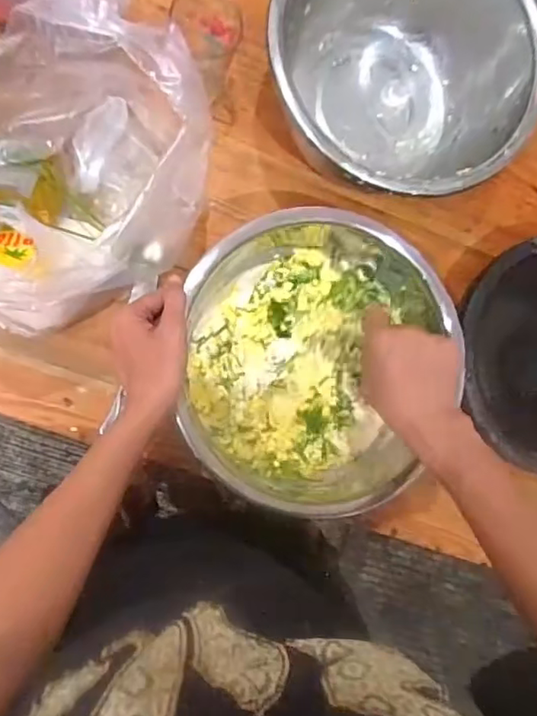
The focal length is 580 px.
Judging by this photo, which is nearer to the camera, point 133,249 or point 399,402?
point 399,402

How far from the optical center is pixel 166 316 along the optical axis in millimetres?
461

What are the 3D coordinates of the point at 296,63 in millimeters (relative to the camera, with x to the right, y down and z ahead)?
(27, -309, 640)

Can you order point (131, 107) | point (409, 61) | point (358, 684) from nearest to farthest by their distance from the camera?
point (358, 684), point (131, 107), point (409, 61)

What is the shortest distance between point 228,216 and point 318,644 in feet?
1.496

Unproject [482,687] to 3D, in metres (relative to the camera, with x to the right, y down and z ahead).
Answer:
(0.126, 0.195, 0.338)

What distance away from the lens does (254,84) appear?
2.062 ft

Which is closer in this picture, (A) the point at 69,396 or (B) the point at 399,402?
(B) the point at 399,402

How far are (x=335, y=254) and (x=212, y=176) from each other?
0.155 metres

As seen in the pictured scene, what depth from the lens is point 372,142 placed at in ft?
2.182

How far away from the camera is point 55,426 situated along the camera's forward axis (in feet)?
1.819

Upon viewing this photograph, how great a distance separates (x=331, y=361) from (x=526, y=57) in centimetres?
33.2

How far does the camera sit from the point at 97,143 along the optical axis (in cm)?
54.1

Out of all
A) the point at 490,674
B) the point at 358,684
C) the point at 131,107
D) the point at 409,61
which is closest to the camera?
the point at 358,684

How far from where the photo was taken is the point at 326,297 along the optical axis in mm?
570

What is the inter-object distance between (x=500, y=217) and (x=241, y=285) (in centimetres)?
31.8

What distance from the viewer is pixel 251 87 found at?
0.628 m

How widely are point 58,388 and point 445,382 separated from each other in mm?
364

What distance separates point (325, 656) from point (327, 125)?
0.548 meters

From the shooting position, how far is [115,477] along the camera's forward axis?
0.402 m

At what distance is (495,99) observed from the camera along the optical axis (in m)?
0.614

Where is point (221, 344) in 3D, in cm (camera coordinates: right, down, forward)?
(-4.7, -1.3, 56.7)

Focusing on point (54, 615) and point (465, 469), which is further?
point (465, 469)
